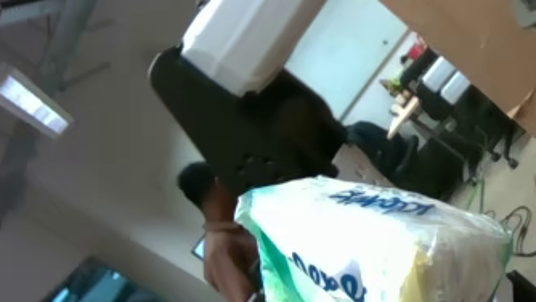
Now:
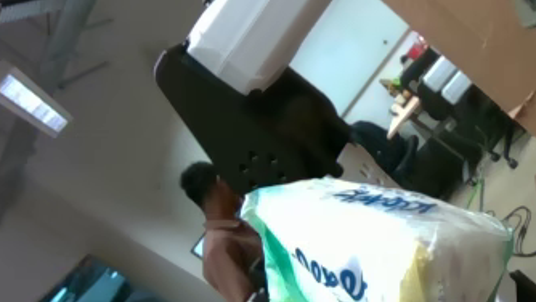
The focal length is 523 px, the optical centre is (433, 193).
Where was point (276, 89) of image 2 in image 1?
[271, 90]
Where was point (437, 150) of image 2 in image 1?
[437, 150]
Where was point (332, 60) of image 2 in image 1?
[331, 61]
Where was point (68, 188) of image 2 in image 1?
[69, 190]
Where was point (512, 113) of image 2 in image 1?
[511, 113]
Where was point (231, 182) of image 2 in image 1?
[229, 183]
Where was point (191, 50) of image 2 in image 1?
[185, 52]
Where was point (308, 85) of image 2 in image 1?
[304, 87]
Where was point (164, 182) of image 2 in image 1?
[164, 183]
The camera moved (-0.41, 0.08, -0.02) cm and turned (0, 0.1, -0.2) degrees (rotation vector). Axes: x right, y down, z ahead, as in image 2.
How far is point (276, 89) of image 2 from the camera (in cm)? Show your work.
In image 1: (271, 90)
Lens distortion: small
Without the rotation = (271, 90) rotated by (0, -0.1, 0.2) degrees = (270, 89)
Disparity in x = 270 - 276 = -6 px, too small to triangulate
Depth by eye ≈ 37.1 cm
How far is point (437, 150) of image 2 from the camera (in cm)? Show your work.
In image 1: (437, 150)
Lens distortion: small
Without the rotation = (437, 150) rotated by (0, -0.1, 0.2) degrees = (436, 150)
Disparity in x = 436 - 437 = -1 px, too small to triangulate
Depth by eye ≈ 375.7 cm
